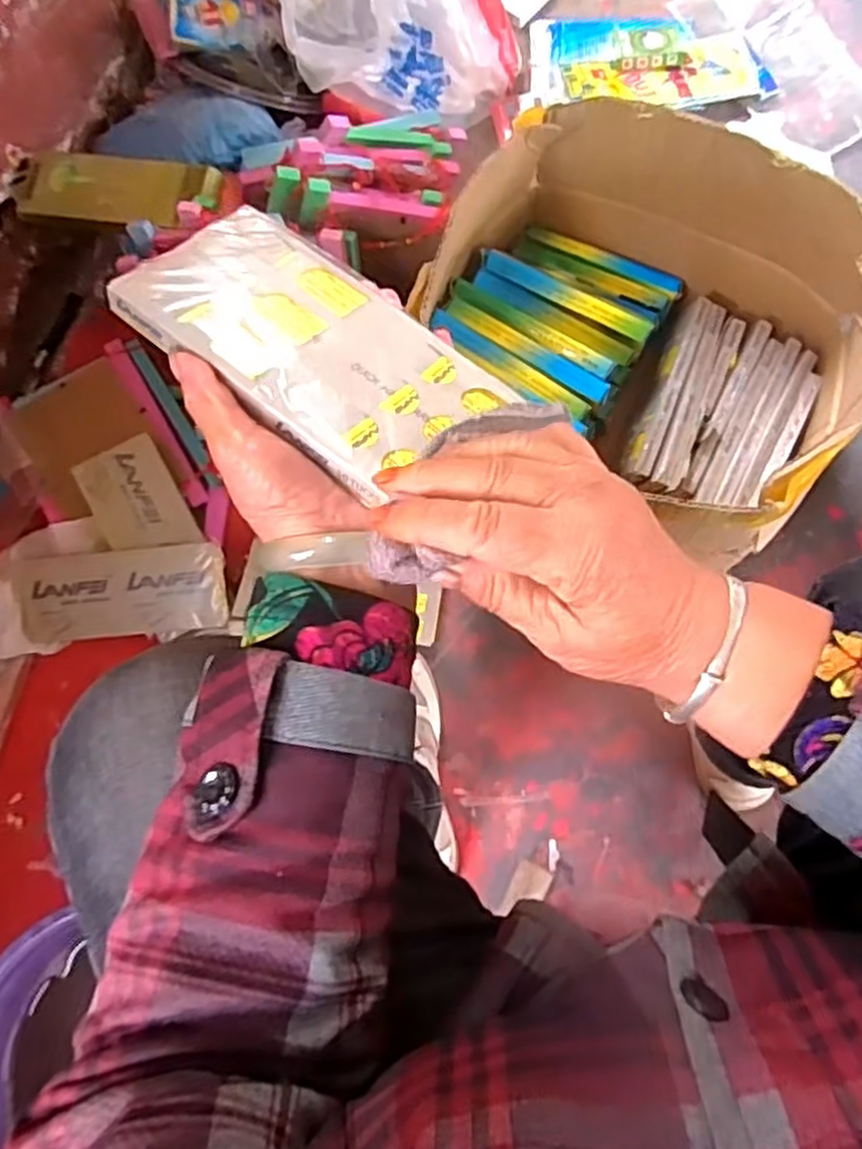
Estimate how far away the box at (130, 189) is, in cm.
78.3
